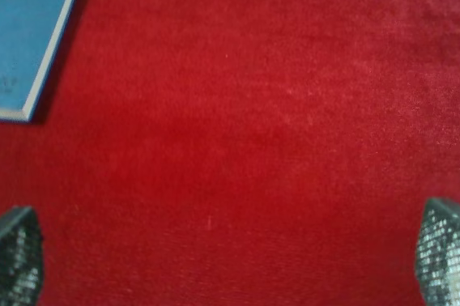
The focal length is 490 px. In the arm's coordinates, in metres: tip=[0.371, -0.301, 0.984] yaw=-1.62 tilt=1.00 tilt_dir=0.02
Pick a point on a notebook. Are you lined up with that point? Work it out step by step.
Notebook: at (6, 23)
Spot straight below the gripper: below the image
Gap right in the image ≈ -0.219 m
Gap up in the image ≈ 0.296 m
Image right, in the arm's axes = (cos(yaw), sin(yaw)) = (cos(-1.62), sin(-1.62)) = (-0.049, -0.999)
Image up, in the arm's axes = (-sin(yaw), cos(yaw)) = (0.999, -0.049)
Move = gap right × image right + gap up × image up = -0.219 × (-0.049, -0.999) + 0.296 × (0.999, -0.049) = (0.306, 0.204) m
New position = tip + move = (0.371, -0.301) + (0.306, 0.204) = (0.677, -0.097) m
Length of the move = √(0.306² + 0.204²) = 0.368 m
Lined up (within 0.02 m)? 0.368 ≥ 0.02, so no
